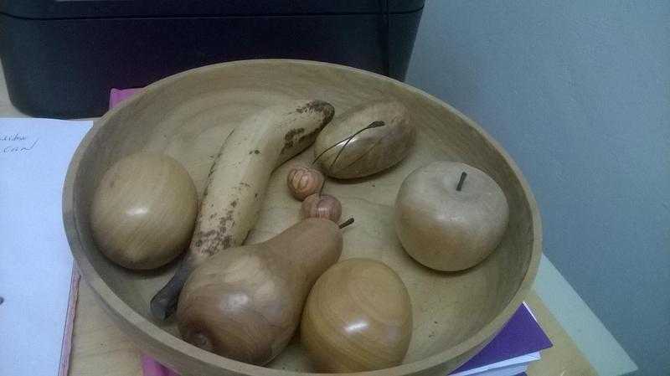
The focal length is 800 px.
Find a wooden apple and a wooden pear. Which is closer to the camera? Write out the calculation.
Wooden apple: pixel (450, 215), depth ≈ 53.0 cm
Wooden pear: pixel (257, 291), depth ≈ 46.3 cm
Depths: 46.3 < 53.0
Closer to the camera: wooden pear
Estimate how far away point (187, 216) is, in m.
0.528
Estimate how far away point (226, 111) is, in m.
0.649
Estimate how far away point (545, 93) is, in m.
0.774
